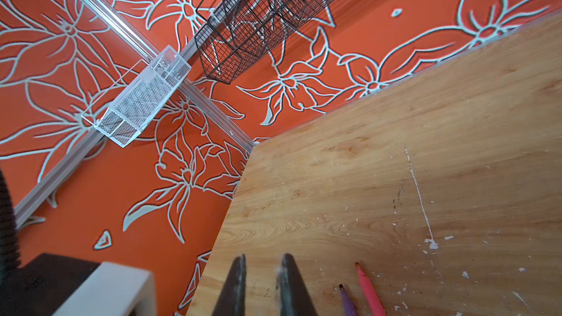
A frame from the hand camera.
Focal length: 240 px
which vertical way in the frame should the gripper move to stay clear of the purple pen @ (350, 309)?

up

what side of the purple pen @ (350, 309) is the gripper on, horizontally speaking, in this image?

left

